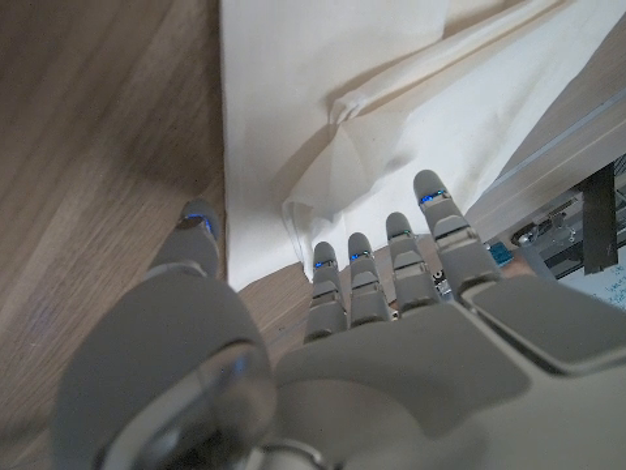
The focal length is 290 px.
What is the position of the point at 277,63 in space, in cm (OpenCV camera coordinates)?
(-1.6, -6.5, 12.2)

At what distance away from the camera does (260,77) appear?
0.402ft

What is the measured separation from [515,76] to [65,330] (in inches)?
13.29

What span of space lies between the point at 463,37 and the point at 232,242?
15.5 centimetres

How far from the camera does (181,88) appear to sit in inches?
4.50

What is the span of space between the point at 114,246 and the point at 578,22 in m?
0.277

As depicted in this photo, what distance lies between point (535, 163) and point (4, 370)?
1.827 ft

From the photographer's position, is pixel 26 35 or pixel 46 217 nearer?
pixel 26 35

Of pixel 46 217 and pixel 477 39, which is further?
pixel 477 39

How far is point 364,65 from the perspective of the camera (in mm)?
140

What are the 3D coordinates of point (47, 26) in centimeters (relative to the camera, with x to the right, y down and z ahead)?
(-8.0, -5.7, 8.3)

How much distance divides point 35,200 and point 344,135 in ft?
0.481

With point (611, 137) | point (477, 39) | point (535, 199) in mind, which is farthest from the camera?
point (535, 199)

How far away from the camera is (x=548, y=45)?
172 mm

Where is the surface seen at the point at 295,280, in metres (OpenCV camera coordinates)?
(-0.021, 0.046, 0.318)

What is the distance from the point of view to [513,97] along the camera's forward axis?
201mm

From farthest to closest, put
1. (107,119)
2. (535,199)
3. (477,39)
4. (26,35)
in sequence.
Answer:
(535,199) → (477,39) → (107,119) → (26,35)

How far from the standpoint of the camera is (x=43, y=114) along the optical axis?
98mm

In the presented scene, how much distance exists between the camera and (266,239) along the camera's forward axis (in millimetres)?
216

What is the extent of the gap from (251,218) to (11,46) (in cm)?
12.4

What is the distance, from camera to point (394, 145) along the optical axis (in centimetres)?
14.8

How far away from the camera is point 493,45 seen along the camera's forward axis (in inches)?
5.97
